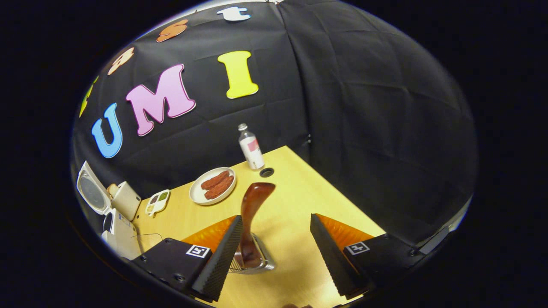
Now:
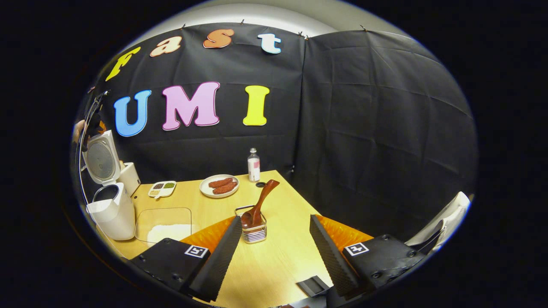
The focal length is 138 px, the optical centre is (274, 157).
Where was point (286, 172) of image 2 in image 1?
[301, 144]
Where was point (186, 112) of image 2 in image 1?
[155, 108]
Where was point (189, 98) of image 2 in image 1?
[153, 92]
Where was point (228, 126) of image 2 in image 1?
[210, 107]
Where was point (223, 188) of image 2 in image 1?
[216, 188]
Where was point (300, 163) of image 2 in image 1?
[316, 130]
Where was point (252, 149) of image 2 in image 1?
[241, 126]
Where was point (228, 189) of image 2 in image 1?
[222, 189]
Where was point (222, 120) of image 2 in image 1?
[199, 102]
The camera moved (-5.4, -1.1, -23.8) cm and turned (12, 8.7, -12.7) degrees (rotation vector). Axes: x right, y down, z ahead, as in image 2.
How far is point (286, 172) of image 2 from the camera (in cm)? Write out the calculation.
Match in image 1: (301, 144)
Lens distortion: small
Corrected for the turn = (301, 144) rotated by (-12, -8.7, 12.7) degrees = (279, 177)
Shift in x = 279 - 286 = -7 px, too small to triangulate
Depth ≈ 119.1 cm
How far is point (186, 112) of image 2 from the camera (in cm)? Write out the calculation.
Match in image 1: (155, 108)
Lens distortion: too large to triangulate
Depth ≈ 65.6 cm
